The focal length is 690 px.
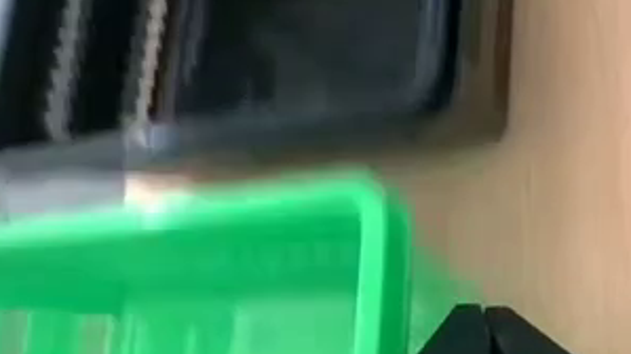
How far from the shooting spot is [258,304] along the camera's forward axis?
0.20m

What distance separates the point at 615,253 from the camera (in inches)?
5.52

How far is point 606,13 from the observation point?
0.515 feet

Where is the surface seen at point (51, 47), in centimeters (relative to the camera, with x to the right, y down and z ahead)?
(-8.1, -4.0, 23.1)

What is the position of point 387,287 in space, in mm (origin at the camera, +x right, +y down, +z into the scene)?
(11, 17, 106)

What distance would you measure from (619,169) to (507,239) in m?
0.03

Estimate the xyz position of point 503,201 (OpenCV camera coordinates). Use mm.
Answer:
(46, 6, 161)

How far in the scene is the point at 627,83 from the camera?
0.15 m

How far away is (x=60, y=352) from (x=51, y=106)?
75 mm

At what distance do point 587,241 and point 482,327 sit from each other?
0.06 metres

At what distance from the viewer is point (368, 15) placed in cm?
21.1

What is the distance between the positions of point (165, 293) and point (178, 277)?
0.080ft

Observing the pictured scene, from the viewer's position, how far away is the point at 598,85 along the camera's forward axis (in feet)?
0.50

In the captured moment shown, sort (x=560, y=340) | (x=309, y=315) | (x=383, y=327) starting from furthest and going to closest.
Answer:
(x=309, y=315) → (x=560, y=340) → (x=383, y=327)

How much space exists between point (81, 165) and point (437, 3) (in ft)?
0.35

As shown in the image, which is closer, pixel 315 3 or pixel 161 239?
pixel 161 239

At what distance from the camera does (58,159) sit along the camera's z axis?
7.65 inches

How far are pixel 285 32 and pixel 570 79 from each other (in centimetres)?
10.3

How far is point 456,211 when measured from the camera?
169 mm

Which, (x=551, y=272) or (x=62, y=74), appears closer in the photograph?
(x=551, y=272)

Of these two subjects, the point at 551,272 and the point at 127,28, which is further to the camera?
the point at 127,28

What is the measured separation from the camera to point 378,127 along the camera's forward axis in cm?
14.4

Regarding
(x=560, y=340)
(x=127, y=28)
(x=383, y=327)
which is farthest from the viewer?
(x=127, y=28)
